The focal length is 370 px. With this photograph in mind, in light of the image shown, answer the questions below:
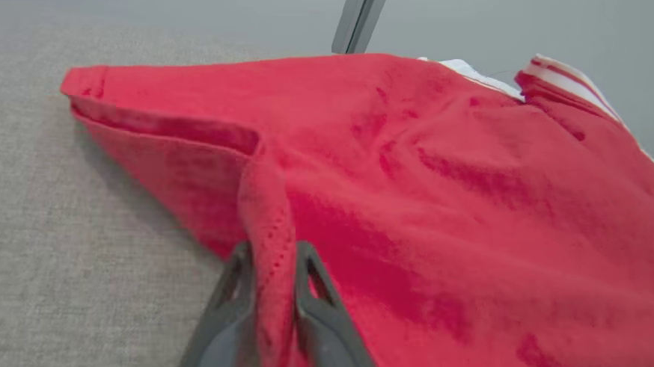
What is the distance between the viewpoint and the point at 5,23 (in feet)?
0.745

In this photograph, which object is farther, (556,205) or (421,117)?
(421,117)

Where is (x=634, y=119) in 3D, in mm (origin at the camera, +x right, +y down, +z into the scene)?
(687, -142, 893)

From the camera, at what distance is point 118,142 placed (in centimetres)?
13.9

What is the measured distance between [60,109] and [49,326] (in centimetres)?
11.8

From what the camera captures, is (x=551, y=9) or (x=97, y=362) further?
(x=551, y=9)

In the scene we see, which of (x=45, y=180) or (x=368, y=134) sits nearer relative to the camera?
(x=45, y=180)

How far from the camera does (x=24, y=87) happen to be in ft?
0.568

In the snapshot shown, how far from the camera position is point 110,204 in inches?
5.24

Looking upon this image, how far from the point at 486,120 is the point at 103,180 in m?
0.227

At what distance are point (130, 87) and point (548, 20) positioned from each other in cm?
74.3

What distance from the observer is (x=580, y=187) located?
0.674 feet

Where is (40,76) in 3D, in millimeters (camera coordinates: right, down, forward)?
(-154, -59, 185)

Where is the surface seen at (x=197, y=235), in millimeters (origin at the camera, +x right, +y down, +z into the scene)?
(-49, 19, 133)

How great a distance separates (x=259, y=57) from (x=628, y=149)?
259 mm

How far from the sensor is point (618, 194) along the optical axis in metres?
0.207

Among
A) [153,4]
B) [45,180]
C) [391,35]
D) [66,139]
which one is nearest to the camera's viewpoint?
[45,180]

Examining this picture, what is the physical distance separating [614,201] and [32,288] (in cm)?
26.5

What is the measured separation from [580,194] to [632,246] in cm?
3.5

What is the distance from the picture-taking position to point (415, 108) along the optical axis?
25.2 centimetres

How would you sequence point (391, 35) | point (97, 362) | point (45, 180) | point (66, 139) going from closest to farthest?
point (97, 362) < point (45, 180) < point (66, 139) < point (391, 35)

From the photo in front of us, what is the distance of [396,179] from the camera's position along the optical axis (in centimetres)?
19.1

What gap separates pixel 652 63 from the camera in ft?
2.624
